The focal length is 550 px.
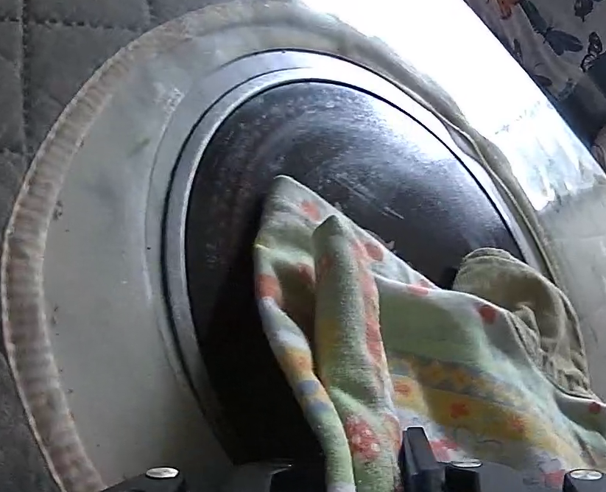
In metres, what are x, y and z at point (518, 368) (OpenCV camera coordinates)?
(0.090, 0.051, 0.215)

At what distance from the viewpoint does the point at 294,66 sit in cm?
25.5

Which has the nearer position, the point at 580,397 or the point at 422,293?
the point at 422,293

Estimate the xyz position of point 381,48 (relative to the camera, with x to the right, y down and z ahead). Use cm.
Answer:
(4.5, -12.1, 31.8)

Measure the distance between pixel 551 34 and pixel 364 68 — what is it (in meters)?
1.682

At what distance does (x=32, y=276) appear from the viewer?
0.455 feet

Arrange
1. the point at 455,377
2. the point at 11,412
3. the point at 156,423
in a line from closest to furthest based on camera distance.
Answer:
the point at 11,412 → the point at 156,423 → the point at 455,377

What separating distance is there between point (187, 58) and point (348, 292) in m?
0.120

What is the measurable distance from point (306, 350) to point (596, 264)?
1.127ft

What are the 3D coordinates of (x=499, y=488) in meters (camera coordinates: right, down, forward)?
(0.034, 0.042, 0.084)

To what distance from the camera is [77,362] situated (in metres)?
0.138

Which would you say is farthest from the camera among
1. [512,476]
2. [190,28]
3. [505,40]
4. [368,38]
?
[505,40]

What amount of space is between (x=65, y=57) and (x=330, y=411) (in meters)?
0.149

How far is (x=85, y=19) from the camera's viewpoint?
0.610ft

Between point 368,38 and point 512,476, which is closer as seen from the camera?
point 512,476

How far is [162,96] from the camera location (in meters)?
0.196

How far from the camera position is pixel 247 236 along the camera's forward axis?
197mm

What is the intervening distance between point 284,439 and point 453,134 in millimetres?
232

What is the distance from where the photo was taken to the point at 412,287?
0.640ft

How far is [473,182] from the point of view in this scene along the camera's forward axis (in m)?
0.320

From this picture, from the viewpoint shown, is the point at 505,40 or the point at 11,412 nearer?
the point at 11,412

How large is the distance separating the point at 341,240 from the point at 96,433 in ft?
0.313

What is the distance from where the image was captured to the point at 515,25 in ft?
5.215
